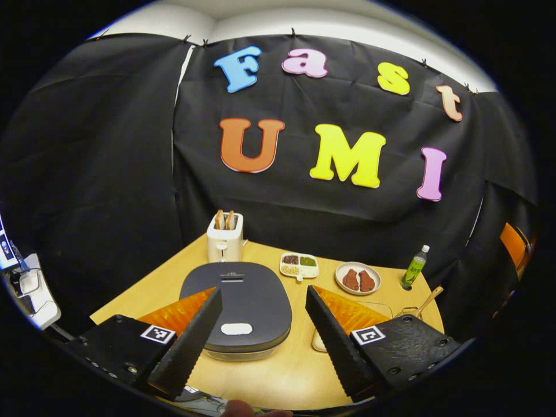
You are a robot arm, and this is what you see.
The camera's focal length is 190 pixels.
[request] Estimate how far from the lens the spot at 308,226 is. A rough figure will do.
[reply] 850 mm
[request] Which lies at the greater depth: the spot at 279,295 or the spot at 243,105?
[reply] the spot at 243,105
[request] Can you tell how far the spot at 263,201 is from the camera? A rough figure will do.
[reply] 857 mm
